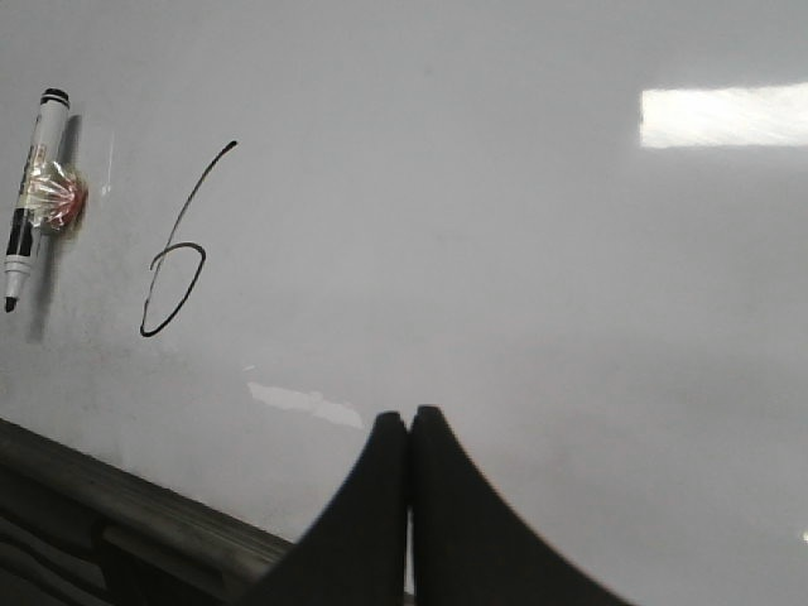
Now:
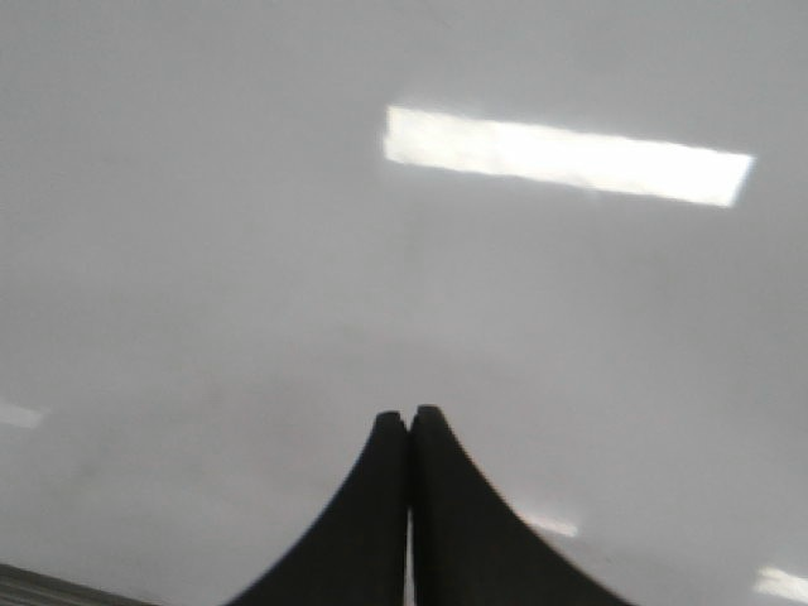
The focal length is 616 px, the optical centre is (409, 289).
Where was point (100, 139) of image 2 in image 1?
[430, 224]
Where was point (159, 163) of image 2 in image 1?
[481, 241]
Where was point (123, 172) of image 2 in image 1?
[451, 252]
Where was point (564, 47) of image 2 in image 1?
out of view
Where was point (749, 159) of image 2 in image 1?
out of view
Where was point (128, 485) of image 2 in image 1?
hidden
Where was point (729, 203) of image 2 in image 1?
out of view
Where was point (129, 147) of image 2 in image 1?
[454, 228]
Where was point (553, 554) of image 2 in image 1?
on the gripper
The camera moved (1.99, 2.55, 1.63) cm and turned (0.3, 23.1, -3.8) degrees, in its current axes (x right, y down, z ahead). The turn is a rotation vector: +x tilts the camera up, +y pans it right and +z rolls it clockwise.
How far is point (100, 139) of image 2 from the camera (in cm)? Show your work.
Match in image 1: (430, 224)
Lens distortion: small
With the camera's turn undone = (430, 224) rotated by (-0.3, -23.1, 3.8) degrees = (176, 216)
Parallax in y = 216 - 139 = 77 px
Pixels from centre = 216 - 289 = -73 px
Depth = (focal length * move down - pixels from centre * move ahead) / parallax = (616 * 2.55 - (-73) * 1.63) / 77 = (1570.8 - (-118.99)) / 77 = 1689.79 / 77 = 21.9 cm
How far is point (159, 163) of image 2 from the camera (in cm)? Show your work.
Match in image 1: (481, 241)
Lens distortion: small
With the camera's turn undone = (481, 241) rotated by (-0.3, -23.1, 3.8) degrees = (231, 239)
Parallax in y = 239 - 163 = 76 px
Pixels from centre = 239 - 289 = -50 px
Depth = (focal length * move down - pixels from centre * move ahead) / parallax = (616 * 2.55 - (-50) * 1.63) / 76 = (1570.8 - (-81.5)) / 76 = 1652.3 / 76 = 21.7 cm
